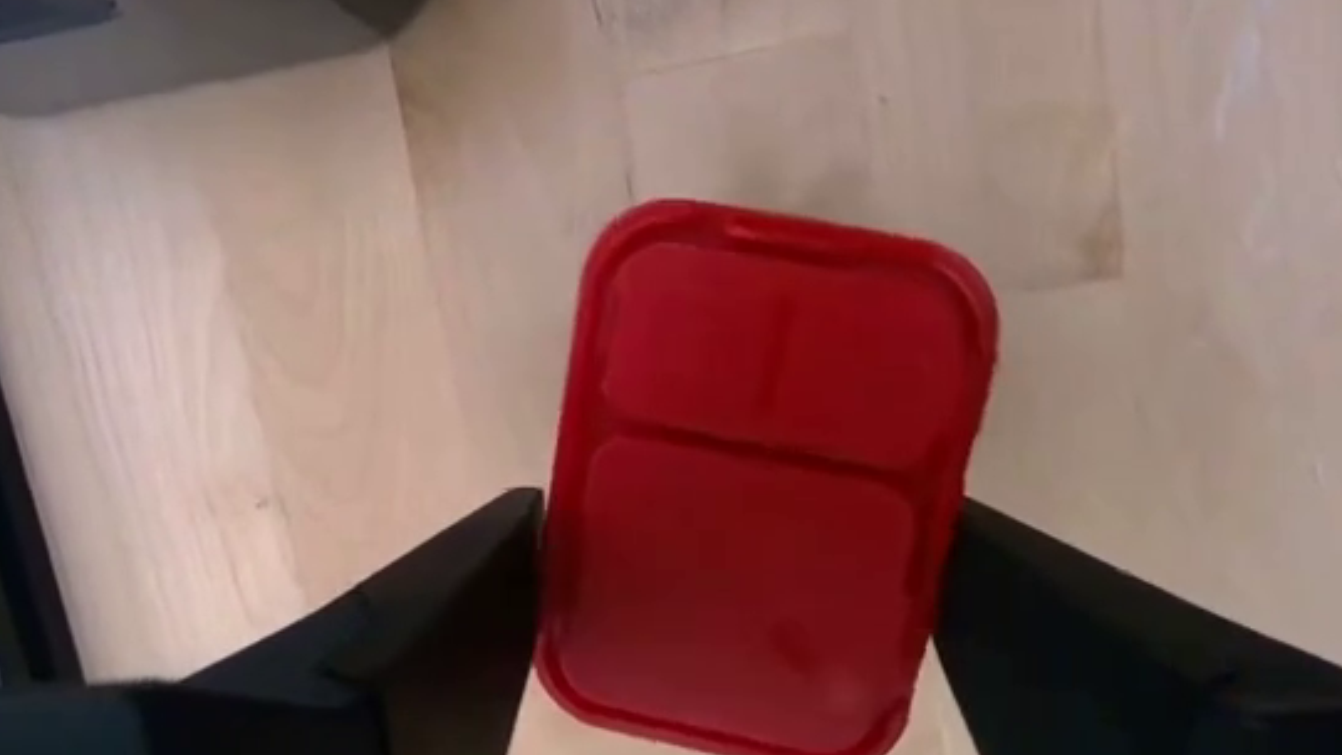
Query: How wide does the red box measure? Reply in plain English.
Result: Width-wise, the red box comes in at 4.6cm.
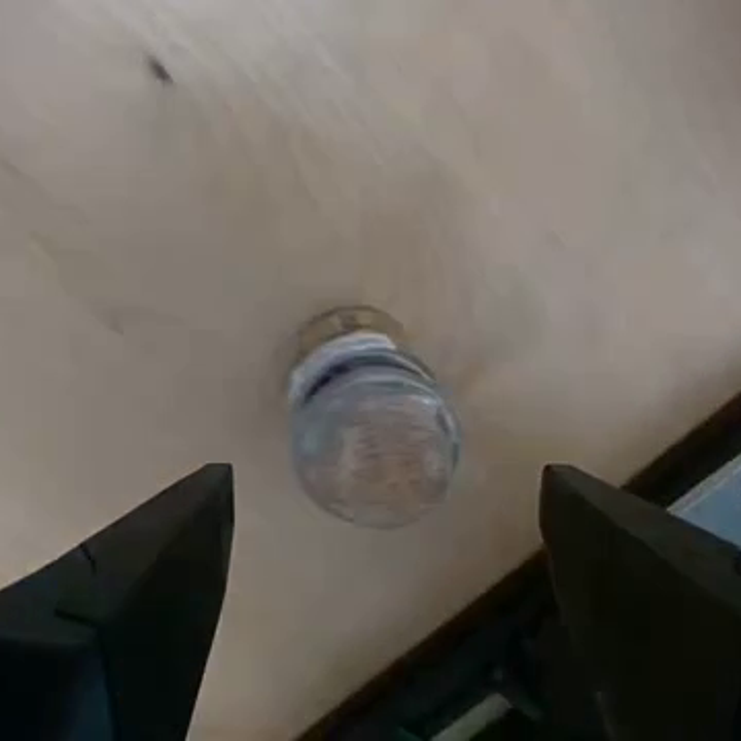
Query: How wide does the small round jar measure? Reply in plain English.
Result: Width-wise, the small round jar comes in at 3.7cm.
